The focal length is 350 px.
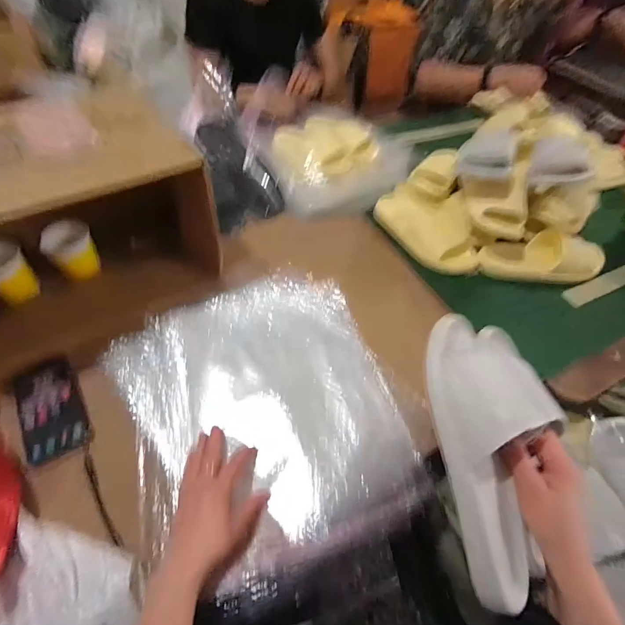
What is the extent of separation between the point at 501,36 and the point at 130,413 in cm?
164.0

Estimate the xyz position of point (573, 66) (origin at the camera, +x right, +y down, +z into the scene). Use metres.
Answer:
(1.019, -0.957, 1.354)

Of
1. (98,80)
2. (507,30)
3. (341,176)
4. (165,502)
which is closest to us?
(165,502)

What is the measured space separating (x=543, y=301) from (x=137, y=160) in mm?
768

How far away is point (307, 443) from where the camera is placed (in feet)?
1.595

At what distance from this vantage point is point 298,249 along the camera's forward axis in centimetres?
81.7

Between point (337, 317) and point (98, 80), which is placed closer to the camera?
point (337, 317)

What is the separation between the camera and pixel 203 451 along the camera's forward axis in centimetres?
45.4

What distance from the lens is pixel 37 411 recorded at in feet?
1.597

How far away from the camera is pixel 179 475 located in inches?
17.80

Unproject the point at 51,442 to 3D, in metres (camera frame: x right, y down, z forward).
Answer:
(-0.352, 0.175, 0.467)

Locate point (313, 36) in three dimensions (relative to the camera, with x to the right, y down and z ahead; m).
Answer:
(0.004, -0.929, 1.185)

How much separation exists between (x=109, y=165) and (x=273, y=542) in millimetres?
556

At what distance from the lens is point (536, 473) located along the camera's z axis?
0.344 meters

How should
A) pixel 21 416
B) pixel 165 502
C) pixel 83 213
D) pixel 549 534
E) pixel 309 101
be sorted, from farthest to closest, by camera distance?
1. pixel 309 101
2. pixel 83 213
3. pixel 21 416
4. pixel 165 502
5. pixel 549 534

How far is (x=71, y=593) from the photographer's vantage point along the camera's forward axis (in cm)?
36.3

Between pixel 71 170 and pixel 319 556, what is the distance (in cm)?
60.3

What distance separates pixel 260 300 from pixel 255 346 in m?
0.093

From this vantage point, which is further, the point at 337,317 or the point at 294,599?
the point at 337,317

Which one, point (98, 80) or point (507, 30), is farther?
point (98, 80)

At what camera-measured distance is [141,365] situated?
0.536m

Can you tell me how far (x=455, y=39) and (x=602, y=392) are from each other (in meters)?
1.165

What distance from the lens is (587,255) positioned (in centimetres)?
73.4
